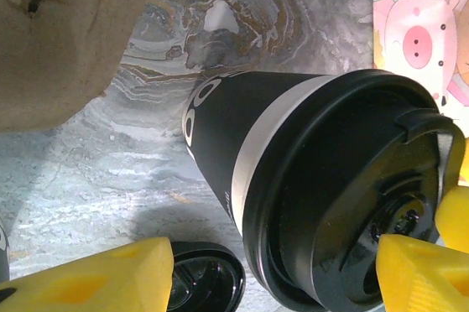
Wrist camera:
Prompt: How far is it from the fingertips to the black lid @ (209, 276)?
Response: 145 millimetres in a straight line.

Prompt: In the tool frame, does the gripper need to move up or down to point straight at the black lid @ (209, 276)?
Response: Move the gripper down.

